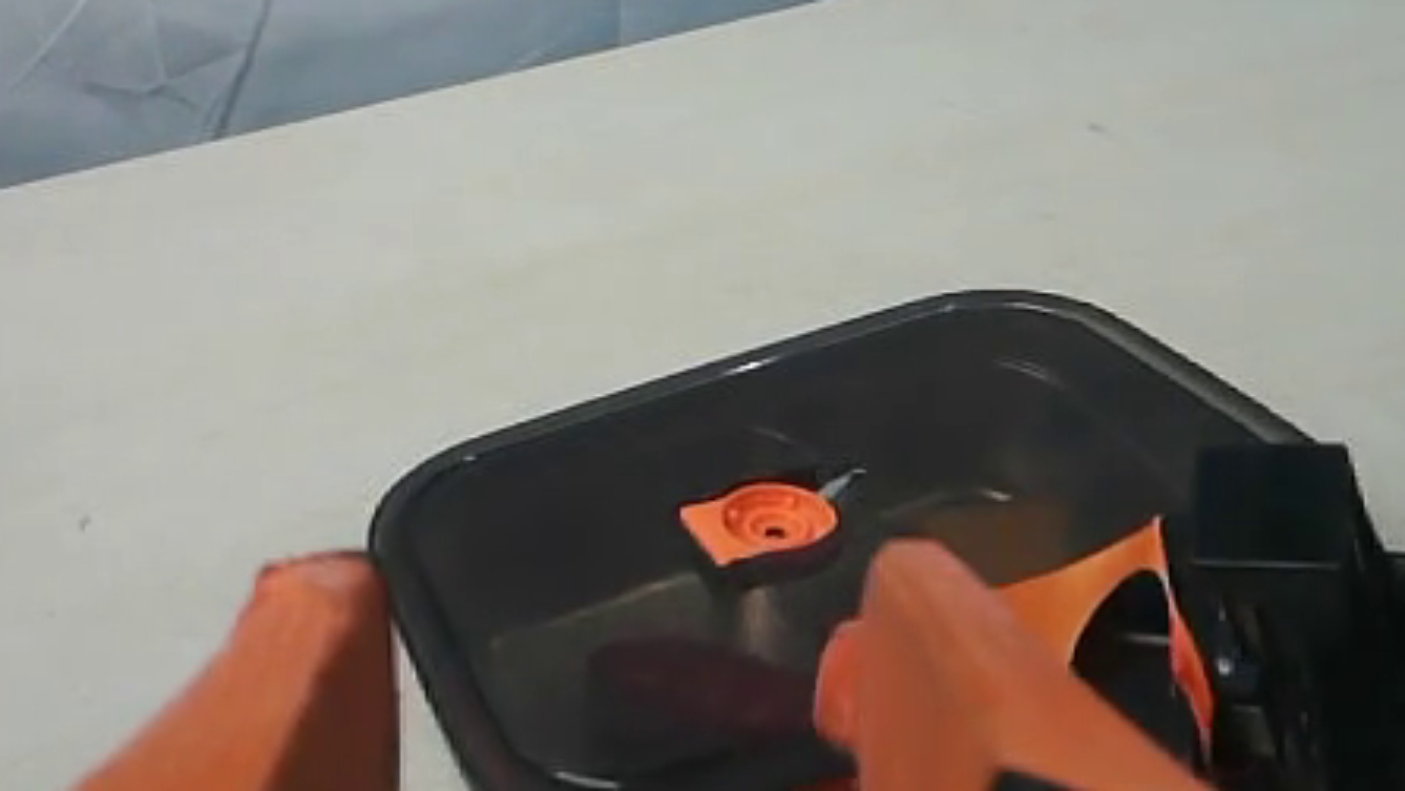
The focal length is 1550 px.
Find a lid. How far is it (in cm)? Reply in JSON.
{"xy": [556, 562], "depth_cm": 42.6}
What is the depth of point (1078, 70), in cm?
76.6
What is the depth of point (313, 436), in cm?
54.3
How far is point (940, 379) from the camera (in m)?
0.489
